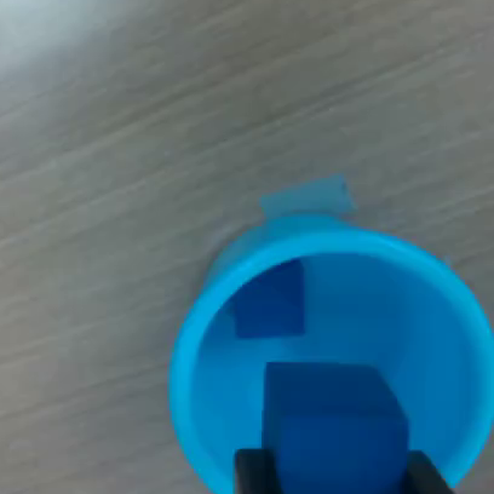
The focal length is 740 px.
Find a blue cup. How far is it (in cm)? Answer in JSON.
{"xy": [309, 287], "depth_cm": 29.1}
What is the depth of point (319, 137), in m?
0.282
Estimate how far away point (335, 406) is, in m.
0.148
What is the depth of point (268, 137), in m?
0.283
